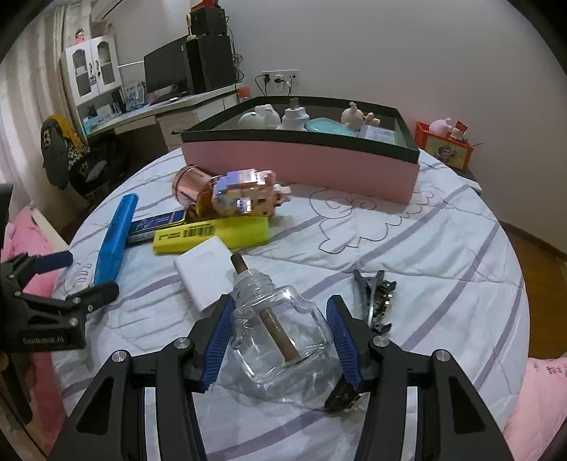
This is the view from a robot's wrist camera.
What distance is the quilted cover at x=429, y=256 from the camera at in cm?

roughly 14.8 centimetres

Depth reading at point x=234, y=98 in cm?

roughly 117.3 centimetres

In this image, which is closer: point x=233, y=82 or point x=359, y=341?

point x=359, y=341

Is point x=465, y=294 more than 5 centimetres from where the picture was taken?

yes

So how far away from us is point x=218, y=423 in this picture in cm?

roughly 7.7 centimetres

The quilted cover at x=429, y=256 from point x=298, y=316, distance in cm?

roughly 11.7 centimetres

